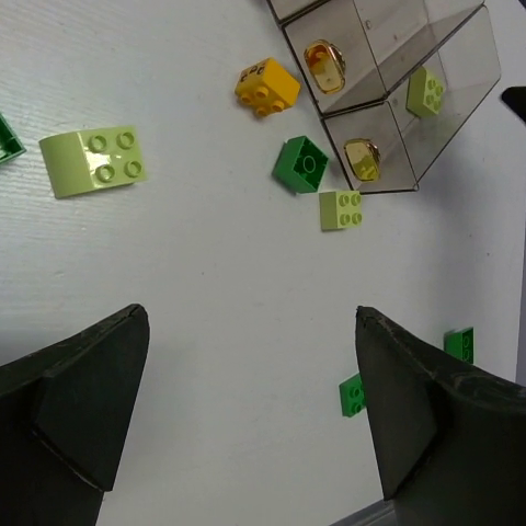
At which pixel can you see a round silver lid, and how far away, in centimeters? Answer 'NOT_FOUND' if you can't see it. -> NOT_FOUND
Point to a pale green studded brick, then give the depth in centimeters. Answer 'NOT_FOUND' if you can't see it. -> x=93, y=162, 23.1 cm
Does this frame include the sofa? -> Nope
The yellow brick at x=266, y=86 closer than 10 cm to the fingertips? Answer 'NOT_FOUND' if you can't see it. -> Nope
At which pixel can you see a dark green brick, and how far away, in centimeters? Answer 'NOT_FOUND' if you can't see it. -> x=301, y=166, 33.0 cm
